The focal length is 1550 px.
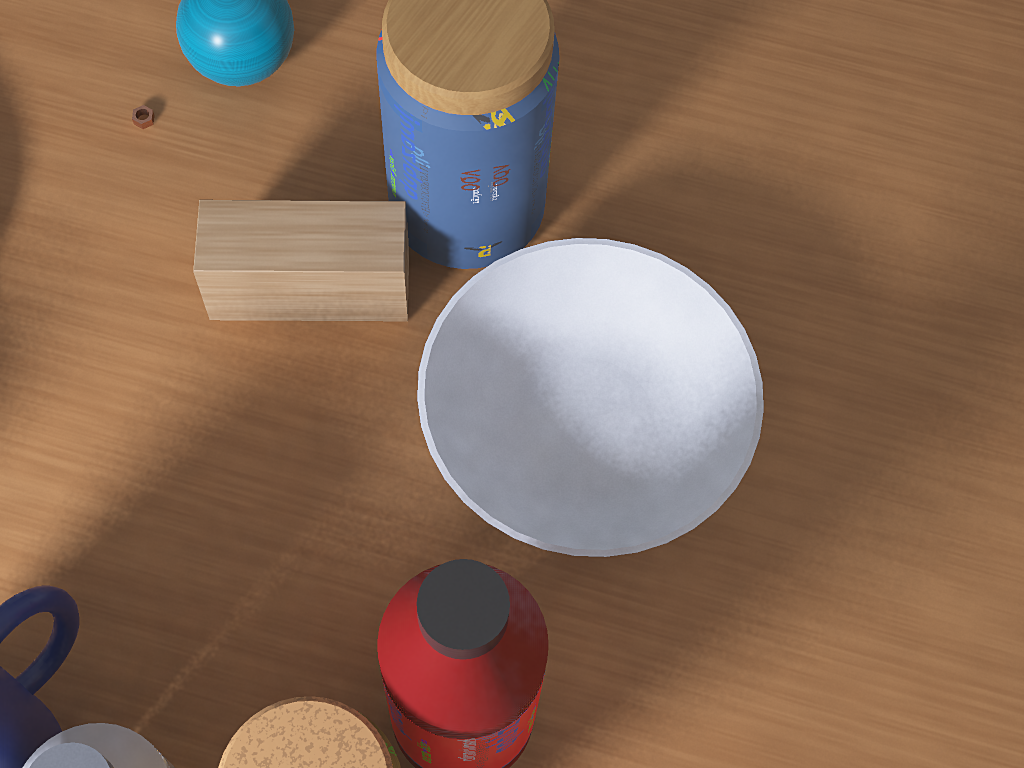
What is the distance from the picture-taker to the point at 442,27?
2.029 ft

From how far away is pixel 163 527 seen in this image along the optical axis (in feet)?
2.24

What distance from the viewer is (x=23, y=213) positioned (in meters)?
0.74

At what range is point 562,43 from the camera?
0.79 m

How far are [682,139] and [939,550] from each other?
0.778ft

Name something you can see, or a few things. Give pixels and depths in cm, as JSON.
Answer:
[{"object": "nut", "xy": [140, 112], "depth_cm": 76.5}, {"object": "bowl", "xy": [590, 397], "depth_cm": 70.9}]

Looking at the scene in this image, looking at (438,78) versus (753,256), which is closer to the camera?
(438,78)

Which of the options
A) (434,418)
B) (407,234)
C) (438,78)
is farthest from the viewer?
(407,234)

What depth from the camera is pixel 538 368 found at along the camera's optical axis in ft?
2.34

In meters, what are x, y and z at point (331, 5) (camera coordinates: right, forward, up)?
(-0.093, 0.797, 0.195)

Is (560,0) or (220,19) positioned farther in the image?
(560,0)

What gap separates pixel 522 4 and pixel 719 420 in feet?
0.66

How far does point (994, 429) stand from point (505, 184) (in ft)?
0.83

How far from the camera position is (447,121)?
622 millimetres

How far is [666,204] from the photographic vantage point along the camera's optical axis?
2.479 ft

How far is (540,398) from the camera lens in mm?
708

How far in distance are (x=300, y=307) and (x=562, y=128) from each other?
165 millimetres

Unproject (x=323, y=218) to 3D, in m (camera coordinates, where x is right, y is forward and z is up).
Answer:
(-0.084, 0.690, 0.074)
